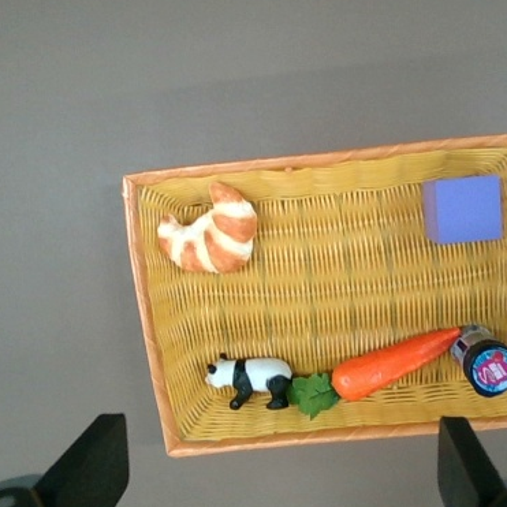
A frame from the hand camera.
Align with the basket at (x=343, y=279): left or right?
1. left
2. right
2.

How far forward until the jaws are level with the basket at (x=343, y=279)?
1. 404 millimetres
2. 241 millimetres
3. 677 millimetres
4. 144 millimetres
1.

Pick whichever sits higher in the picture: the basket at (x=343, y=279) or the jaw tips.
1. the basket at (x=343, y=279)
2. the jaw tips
1.

